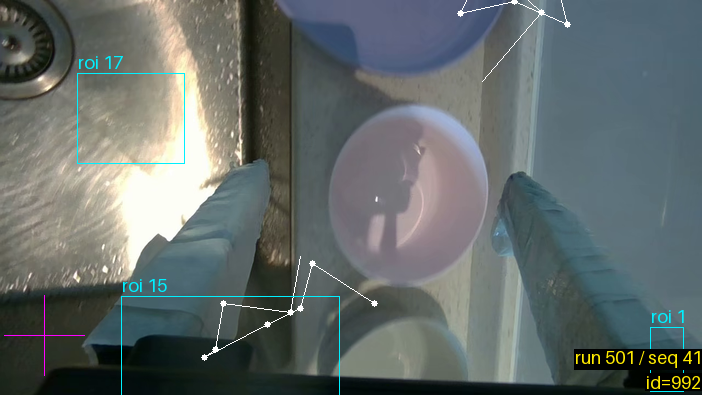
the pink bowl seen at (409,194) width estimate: 12.0 centimeters.
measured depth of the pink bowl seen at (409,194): 29.6 centimeters.
